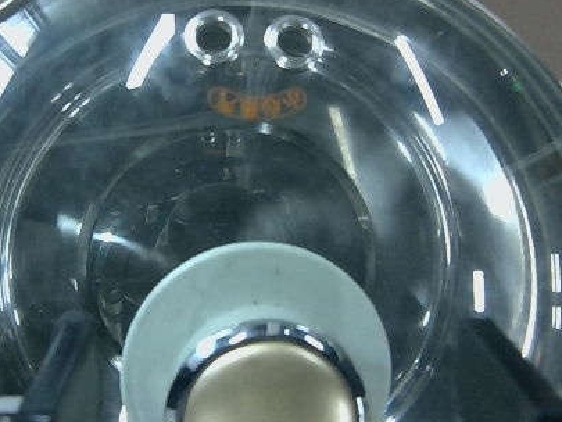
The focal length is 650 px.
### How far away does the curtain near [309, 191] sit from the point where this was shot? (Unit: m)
I don't see the curtain anywhere in the frame.

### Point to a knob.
[275, 417]

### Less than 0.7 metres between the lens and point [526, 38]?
yes

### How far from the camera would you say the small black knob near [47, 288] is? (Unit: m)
This image doesn't seem to have a small black knob in it.

